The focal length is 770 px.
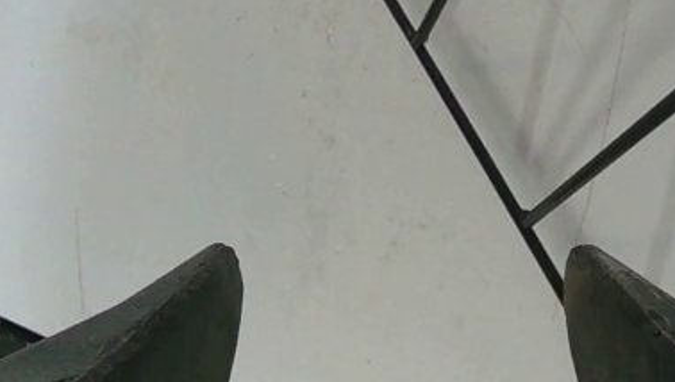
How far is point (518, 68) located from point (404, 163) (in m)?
0.06

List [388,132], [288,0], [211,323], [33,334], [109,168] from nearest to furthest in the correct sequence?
[211,323], [388,132], [288,0], [109,168], [33,334]

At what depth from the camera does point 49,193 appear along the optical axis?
430 millimetres

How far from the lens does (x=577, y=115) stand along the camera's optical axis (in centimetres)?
29.1

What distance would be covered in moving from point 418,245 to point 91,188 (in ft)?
0.62

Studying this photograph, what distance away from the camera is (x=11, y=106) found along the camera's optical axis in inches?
17.51

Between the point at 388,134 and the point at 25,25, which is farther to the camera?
the point at 25,25

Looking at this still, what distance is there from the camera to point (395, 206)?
1.078ft

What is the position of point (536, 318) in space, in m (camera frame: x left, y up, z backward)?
(-0.079, -0.050, -0.299)

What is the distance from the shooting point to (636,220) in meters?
0.28

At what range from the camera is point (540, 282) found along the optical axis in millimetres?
298

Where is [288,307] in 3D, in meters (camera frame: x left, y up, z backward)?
(0.021, -0.053, -0.355)

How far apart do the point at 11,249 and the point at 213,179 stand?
0.14m

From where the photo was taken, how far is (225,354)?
0.14 metres

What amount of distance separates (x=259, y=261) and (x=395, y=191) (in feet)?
0.25

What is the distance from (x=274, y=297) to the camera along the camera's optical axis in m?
0.36

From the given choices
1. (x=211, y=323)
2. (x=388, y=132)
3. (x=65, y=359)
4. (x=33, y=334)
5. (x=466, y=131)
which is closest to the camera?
(x=65, y=359)

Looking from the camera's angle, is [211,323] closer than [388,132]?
Yes

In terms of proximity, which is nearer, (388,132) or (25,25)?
(388,132)

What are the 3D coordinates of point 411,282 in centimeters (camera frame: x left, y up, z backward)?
(-3.2, -3.9, -32.5)

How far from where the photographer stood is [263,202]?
362mm

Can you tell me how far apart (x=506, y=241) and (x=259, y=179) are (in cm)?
12.1

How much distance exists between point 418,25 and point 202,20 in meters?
0.12
